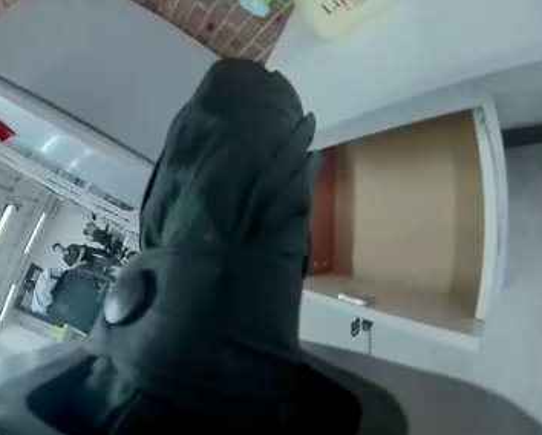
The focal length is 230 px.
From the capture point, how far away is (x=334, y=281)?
0.43 metres

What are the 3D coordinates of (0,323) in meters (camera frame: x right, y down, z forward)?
(-5.767, 2.529, 2.537)

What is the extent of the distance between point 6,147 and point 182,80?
917 millimetres

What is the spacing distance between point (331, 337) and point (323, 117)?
85.0 cm

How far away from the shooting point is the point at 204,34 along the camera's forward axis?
71.4 centimetres

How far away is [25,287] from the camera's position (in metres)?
3.07

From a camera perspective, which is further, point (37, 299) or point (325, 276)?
point (37, 299)

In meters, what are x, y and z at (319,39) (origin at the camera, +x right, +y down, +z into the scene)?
(0.088, -0.262, 0.311)

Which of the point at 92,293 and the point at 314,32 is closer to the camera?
the point at 314,32

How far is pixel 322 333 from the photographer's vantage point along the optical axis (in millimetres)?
890

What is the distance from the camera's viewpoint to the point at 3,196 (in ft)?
7.21

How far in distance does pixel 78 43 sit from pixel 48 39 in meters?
0.10

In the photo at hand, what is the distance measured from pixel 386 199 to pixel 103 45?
32.33 inches

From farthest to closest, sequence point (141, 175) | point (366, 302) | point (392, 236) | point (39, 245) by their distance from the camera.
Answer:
point (39, 245) → point (141, 175) → point (392, 236) → point (366, 302)

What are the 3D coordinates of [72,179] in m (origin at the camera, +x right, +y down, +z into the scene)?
(-0.889, -0.185, 0.789)

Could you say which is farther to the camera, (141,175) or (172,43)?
(172,43)

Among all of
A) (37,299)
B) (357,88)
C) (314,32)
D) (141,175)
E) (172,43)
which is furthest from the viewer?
(37,299)

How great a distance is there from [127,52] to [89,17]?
19.1cm

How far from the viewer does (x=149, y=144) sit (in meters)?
0.55

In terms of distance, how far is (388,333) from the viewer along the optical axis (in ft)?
2.38

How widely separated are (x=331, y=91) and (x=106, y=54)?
2.176ft

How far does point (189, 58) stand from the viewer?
65.5 centimetres

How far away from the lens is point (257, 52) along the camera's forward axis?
0.76m
